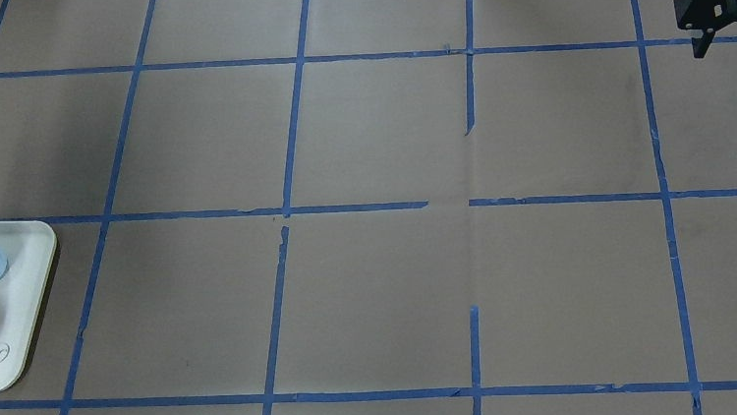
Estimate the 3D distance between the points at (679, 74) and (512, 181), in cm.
28.3
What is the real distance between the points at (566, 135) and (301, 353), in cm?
44.0
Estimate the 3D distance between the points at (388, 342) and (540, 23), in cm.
50.8
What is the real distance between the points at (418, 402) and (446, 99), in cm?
41.1
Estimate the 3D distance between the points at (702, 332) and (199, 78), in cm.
76.0
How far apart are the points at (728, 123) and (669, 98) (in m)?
0.083
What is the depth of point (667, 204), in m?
0.869
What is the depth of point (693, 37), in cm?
55.3
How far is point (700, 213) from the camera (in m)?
0.863
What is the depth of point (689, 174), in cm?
88.3
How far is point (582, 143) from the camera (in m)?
0.910
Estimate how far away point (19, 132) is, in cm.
97.1
